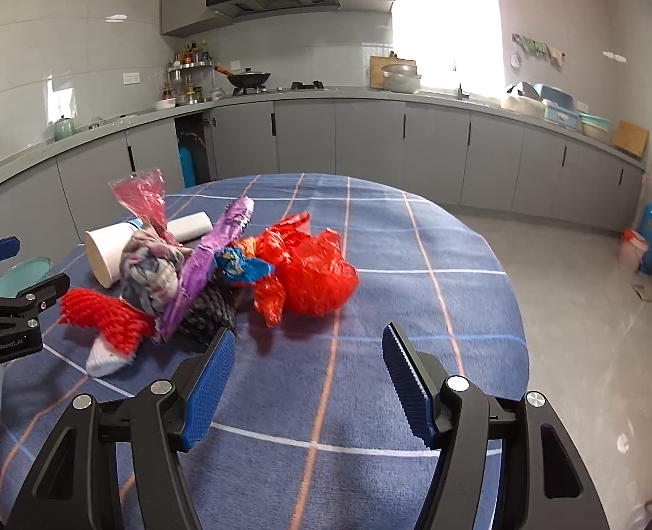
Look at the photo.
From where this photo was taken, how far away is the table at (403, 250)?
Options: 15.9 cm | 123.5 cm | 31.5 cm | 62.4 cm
31.5 cm
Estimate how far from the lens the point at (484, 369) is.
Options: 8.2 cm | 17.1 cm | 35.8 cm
17.1 cm
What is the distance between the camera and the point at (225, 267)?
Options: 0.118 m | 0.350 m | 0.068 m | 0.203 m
0.203 m
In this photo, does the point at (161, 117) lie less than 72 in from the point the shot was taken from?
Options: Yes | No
Yes
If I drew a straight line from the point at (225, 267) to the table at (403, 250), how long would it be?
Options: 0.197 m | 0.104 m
0.197 m
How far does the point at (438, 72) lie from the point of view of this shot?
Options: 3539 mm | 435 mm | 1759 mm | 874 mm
1759 mm
